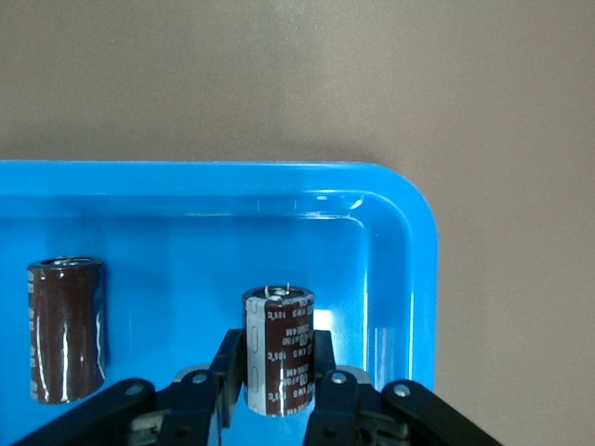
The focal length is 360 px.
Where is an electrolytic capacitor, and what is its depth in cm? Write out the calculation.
Pixel: (278, 351)
Endpoints: (279, 285), (279, 416)
Span in the image = 416 - 285 = 131 px
True span: about 5.0 cm
Depth = focal length * true span / span in the image = 360 * 5.0 / 131 = 13.7 cm
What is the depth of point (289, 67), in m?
0.182
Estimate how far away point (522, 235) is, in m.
0.196
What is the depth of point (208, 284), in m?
0.185
